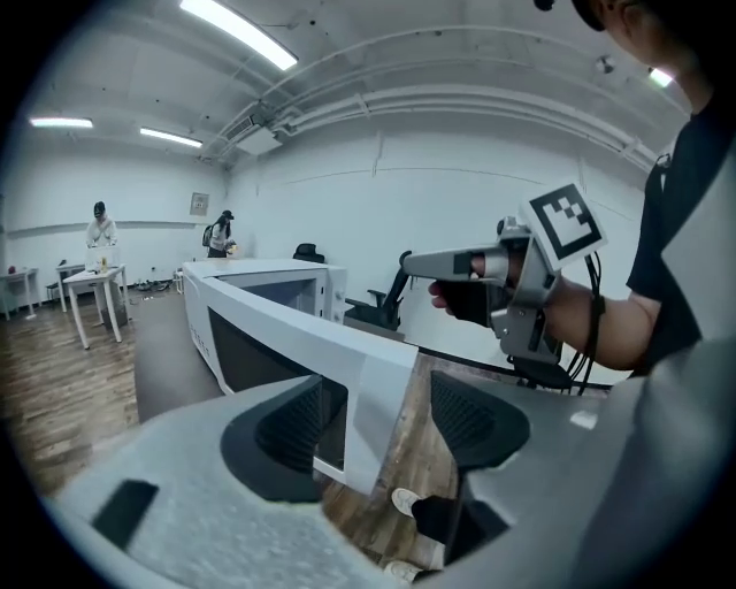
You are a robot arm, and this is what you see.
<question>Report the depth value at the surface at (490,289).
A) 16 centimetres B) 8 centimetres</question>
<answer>A)</answer>
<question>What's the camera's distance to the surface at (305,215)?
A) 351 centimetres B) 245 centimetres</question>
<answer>B)</answer>
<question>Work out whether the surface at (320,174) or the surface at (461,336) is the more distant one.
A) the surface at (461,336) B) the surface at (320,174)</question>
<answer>B)</answer>
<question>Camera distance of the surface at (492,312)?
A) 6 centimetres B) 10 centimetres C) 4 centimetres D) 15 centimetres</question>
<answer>D)</answer>
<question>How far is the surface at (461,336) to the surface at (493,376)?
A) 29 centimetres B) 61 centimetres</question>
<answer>B)</answer>
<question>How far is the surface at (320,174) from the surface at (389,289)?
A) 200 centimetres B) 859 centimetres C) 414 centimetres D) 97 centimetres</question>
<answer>A)</answer>
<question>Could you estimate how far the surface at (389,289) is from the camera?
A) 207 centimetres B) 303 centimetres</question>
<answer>A)</answer>
